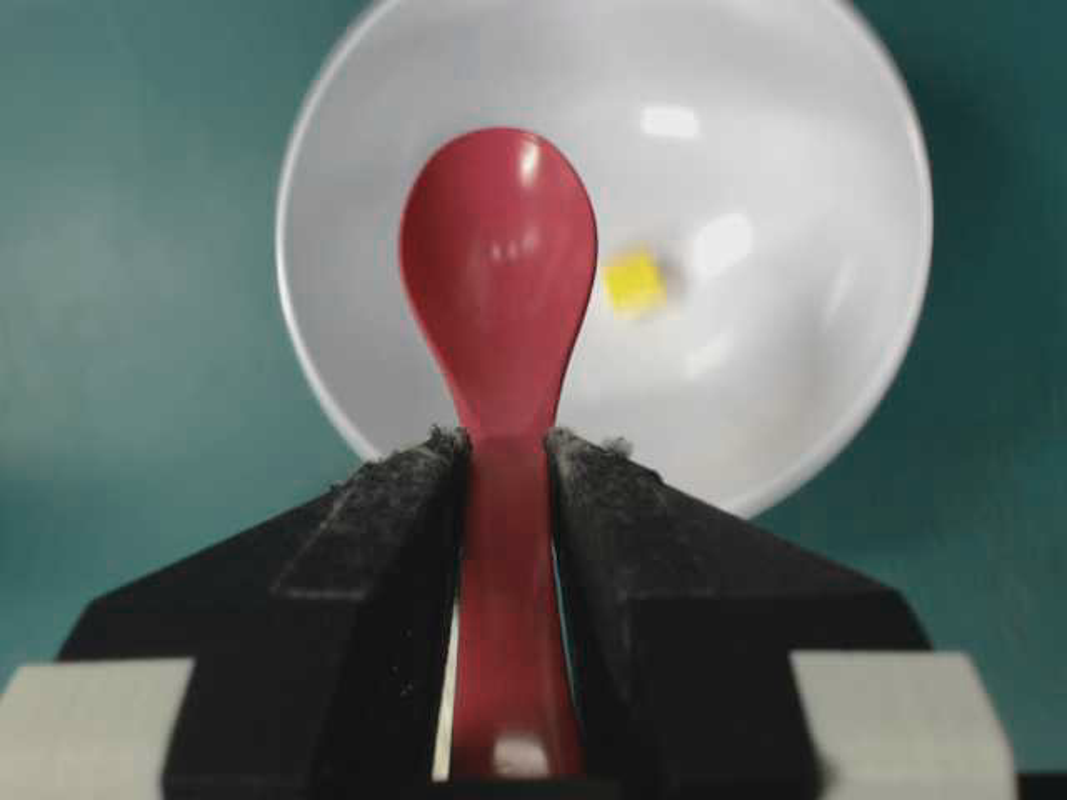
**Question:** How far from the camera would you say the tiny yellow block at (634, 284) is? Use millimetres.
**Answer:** around 287 millimetres

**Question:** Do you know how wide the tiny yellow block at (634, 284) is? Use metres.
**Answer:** around 0.015 metres

